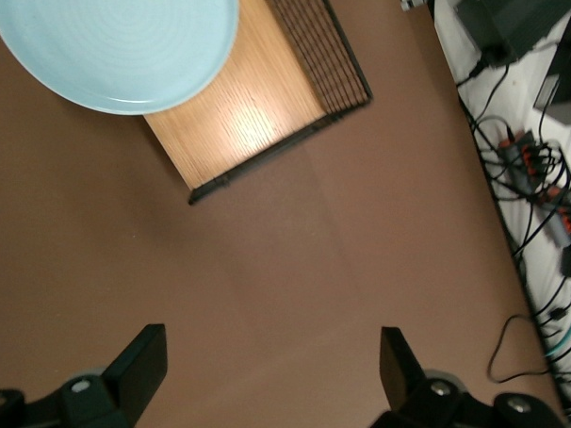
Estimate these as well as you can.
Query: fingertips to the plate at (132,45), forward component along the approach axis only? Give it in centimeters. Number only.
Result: 19.2
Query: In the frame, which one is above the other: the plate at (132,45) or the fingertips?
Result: the plate at (132,45)
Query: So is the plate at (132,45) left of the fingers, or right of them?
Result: left
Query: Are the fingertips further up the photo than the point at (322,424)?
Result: yes
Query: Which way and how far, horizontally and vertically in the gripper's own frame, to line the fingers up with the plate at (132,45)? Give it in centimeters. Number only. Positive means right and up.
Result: -14.2, 18.4
